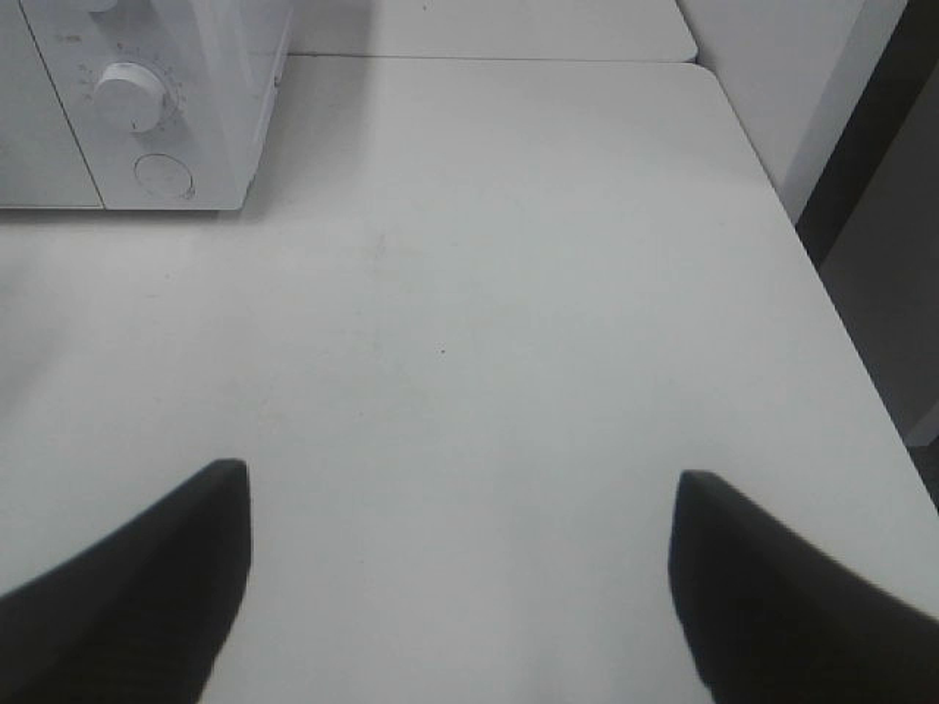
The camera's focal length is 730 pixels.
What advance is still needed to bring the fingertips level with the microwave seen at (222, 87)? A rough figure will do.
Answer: about 37 centimeters
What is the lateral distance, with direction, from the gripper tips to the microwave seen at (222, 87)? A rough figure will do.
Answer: left 14 centimeters
